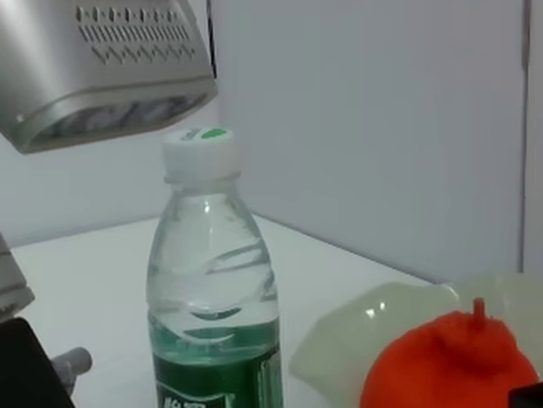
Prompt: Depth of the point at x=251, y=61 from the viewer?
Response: 36.5 inches from the camera.

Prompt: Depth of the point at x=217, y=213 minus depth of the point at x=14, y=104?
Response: The point at x=217, y=213 is 6.9 inches farther back.

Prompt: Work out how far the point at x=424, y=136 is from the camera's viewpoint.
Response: That's 29.1 inches.

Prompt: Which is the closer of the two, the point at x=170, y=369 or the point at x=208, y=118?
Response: The point at x=170, y=369 is closer.

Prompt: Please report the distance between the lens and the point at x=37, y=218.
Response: The camera is 36.7 inches from the point at x=37, y=218.

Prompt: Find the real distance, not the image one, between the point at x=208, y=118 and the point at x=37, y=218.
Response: approx 7.8 inches

